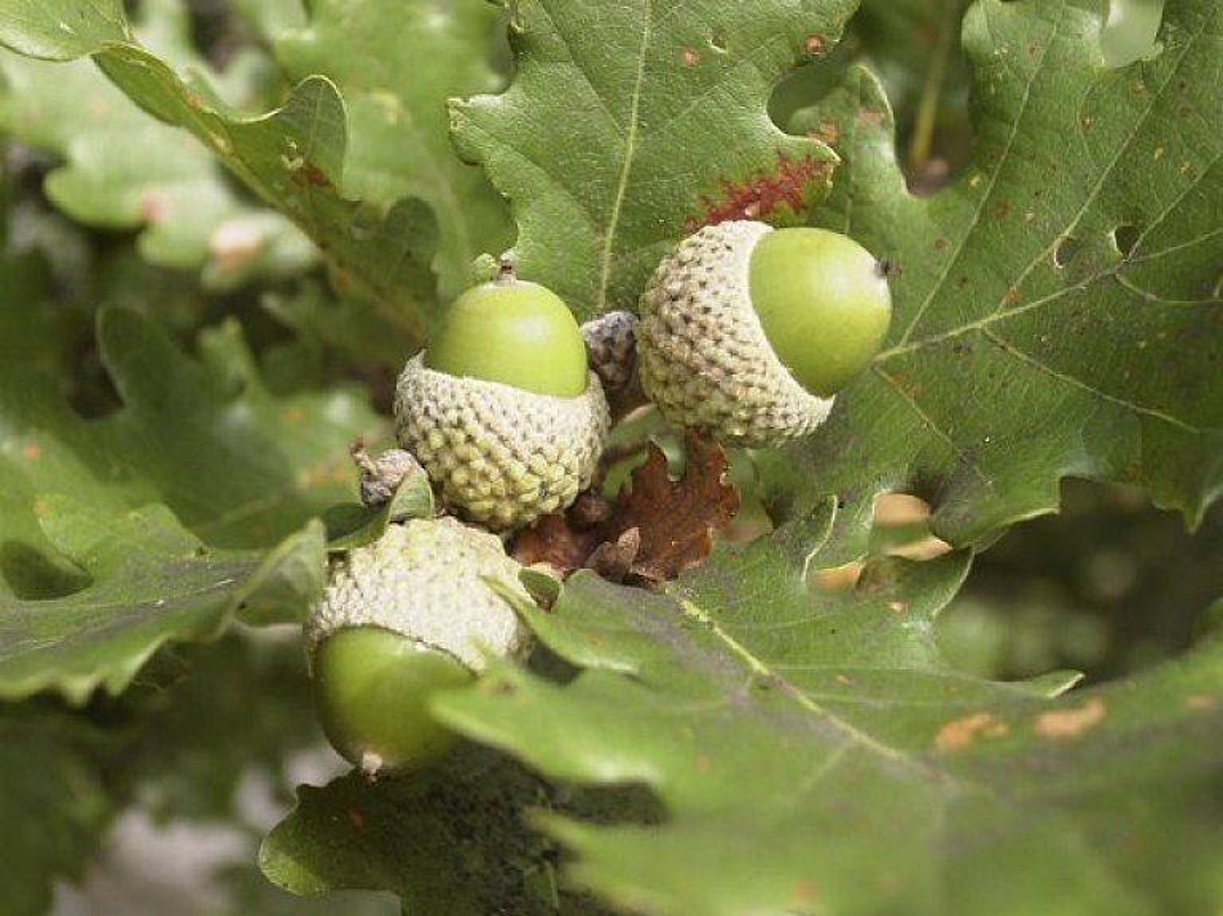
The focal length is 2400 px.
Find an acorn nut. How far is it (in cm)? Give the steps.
Pixel: (504, 407)
Edges: (504, 266), (507, 528)
Span in pixels = √((507 − 504)² + (528 − 266)²) = 262 px
Real span ≈ 2.2 cm
Distance from the camera = focal length × real span / span in pixels = 2400 × 2.2 / 262 = 20.2 cm
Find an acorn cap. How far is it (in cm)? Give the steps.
Pixel: (718, 346)
Edges: (680, 242), (757, 446)
Span in pixels = √((757 − 680)² + (446 − 242)²) = 218 px
Real span ≈ 1.8 cm
Distance from the camera = focal length × real span / span in pixels = 2400 × 1.8 / 218 = 19.8 cm
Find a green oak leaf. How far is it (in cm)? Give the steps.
Pixel: (301, 179)
Edges: (107, 45), (435, 303)
Span in pixels = √((435 − 107)² + (303 − 45)²) = 417 px
Real span ≈ 3.7 cm
Distance from the camera = focal length × real span / span in pixels = 2400 × 3.7 / 417 = 21.3 cm
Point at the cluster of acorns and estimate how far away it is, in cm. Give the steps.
Pixel: (550, 437)
Edges: (311, 666), (827, 231)
Span in pixels = √((827 − 311)² + (666 − 231)²) = 675 px
Real span ≈ 5.6 cm
Distance from the camera = focal length × real span / span in pixels = 2400 × 5.6 / 675 = 19.9 cm
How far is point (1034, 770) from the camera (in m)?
0.165
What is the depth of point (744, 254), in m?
0.202
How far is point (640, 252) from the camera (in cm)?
21.5
